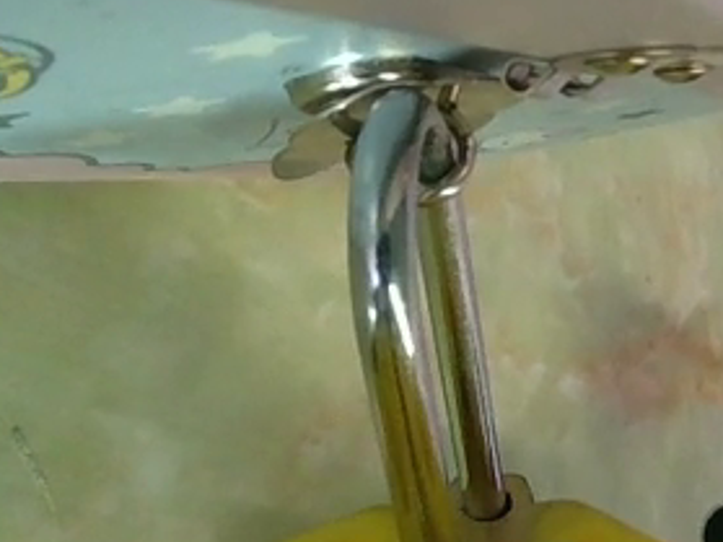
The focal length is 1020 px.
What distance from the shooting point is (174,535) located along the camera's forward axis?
0.414ft

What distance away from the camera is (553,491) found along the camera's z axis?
220 millimetres

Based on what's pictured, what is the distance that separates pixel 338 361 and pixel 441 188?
0.284ft

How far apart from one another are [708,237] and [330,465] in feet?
0.78

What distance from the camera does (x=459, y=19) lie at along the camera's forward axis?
0.06m

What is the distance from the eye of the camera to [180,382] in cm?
12.8

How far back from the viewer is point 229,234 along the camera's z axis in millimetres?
138

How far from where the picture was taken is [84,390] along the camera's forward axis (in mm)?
116

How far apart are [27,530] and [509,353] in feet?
0.39

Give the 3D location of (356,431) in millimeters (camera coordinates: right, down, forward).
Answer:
(0, 24, 159)

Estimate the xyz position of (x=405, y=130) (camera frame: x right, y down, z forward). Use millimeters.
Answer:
(3, -9, 66)

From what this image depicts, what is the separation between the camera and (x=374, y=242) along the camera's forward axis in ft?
0.21

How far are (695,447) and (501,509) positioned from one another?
0.25m

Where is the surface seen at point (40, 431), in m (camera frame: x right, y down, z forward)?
(-0.033, 0.016, 0.111)

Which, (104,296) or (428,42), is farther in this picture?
(104,296)

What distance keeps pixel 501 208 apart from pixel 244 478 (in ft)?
0.31

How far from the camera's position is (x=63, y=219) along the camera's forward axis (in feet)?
0.38

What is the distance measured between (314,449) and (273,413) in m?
0.01

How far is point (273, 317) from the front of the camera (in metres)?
0.14
